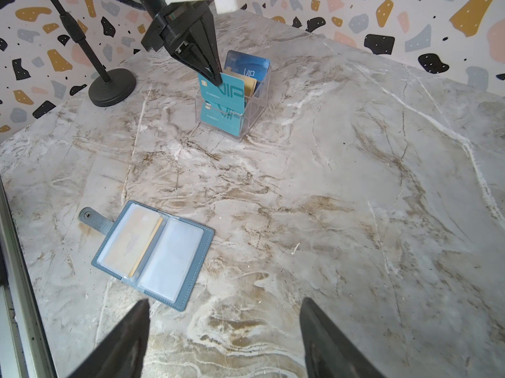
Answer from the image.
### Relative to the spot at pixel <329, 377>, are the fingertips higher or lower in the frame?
higher

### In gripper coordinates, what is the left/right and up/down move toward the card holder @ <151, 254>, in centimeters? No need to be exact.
left: 10 centimetres; down: 12 centimetres

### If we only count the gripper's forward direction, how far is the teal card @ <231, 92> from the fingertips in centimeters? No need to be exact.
approximately 30 centimetres

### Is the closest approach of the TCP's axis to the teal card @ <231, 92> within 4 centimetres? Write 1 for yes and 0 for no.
0

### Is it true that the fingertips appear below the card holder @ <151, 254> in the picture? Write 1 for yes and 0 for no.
1

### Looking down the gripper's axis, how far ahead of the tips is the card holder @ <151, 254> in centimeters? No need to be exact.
approximately 17 centimetres

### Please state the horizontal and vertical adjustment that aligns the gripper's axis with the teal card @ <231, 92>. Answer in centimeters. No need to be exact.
right: 1 centimetre; up: 6 centimetres

